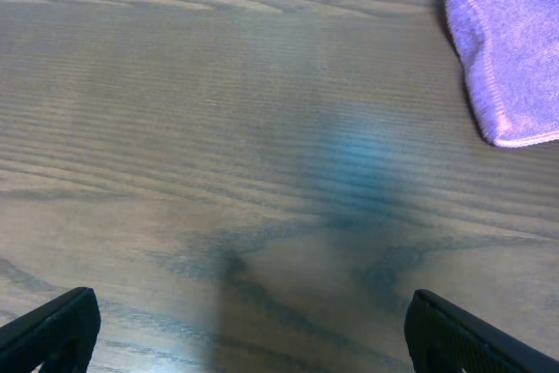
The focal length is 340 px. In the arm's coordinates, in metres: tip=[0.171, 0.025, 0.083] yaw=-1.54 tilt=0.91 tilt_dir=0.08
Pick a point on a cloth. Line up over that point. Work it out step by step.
Cloth: pixel (513, 34)
Spot straight below the gripper: (256, 327)
Gap right in the image ≈ 0.183 m
Gap up in the image ≈ 0.192 m
Image right, in the arm's axes = (cos(yaw), sin(yaw)) = (cos(-1.54), sin(-1.54)) = (0.031, -1.000)
Image up, in the arm's axes = (-sin(yaw), cos(yaw)) = (1.000, 0.031)
Move = gap right × image right + gap up × image up = 0.183 × (0.031, -1.000) + 0.192 × (1.000, 0.031) = (0.198, -0.177) m
Target = tip + move = (0.171, 0.025) + (0.198, -0.177) = (0.369, -0.152) m
Distance to move = √(0.198² + (-0.177)²) = 0.266 m
Lined up to begin with (within 0.02 m)? 0.266 ≥ 0.02, so no
